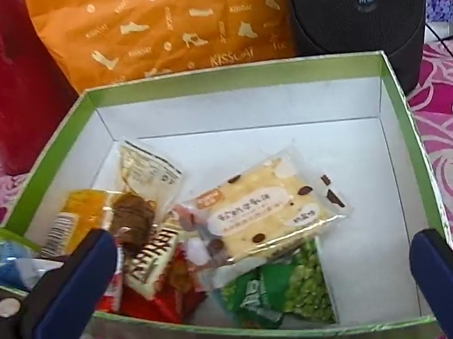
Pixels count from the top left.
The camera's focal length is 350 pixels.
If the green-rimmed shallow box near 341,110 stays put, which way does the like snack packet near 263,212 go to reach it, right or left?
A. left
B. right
B

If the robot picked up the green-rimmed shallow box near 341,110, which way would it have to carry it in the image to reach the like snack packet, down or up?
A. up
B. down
B

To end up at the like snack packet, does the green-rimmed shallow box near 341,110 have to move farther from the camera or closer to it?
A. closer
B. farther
A

